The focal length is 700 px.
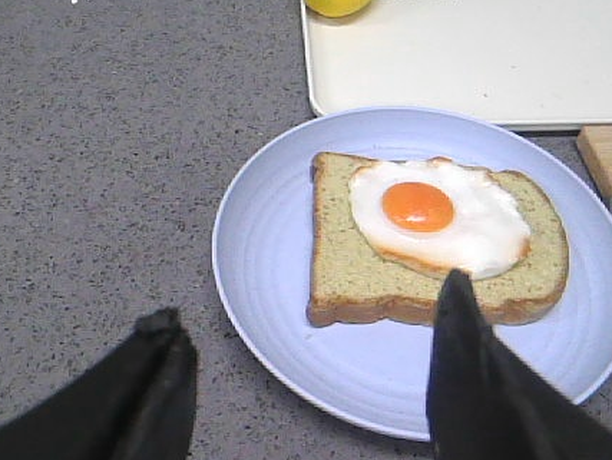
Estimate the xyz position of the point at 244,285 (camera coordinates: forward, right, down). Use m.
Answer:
(0.376, -0.033, 0.030)

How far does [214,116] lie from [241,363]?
0.20 metres

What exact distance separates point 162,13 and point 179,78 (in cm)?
9.0

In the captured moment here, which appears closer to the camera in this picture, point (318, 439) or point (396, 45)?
point (318, 439)

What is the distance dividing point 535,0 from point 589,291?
0.32 m

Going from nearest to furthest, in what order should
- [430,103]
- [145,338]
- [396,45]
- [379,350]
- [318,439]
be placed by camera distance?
[145,338] < [318,439] < [379,350] < [430,103] < [396,45]

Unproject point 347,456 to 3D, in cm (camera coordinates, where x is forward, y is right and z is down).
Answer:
(32.9, 1.9, 10.4)

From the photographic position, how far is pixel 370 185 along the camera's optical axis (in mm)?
402

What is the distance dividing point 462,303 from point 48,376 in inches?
11.26

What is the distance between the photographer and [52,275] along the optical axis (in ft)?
1.28

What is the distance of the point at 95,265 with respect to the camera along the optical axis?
397mm

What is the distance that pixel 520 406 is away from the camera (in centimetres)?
8.8

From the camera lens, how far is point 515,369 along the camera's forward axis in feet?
0.32

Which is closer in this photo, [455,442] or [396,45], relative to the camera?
[455,442]

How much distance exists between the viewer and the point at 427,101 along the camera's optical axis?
50.4 cm

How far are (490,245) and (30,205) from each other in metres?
0.27

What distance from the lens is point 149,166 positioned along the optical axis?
451mm

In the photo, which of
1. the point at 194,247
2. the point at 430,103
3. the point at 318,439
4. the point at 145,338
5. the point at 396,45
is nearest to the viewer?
the point at 145,338

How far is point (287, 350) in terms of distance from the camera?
355mm

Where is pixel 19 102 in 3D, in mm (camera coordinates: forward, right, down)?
(489, -197, -88)

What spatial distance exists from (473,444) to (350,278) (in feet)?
0.87

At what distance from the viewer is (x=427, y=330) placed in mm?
374

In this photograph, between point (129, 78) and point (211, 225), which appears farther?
point (129, 78)
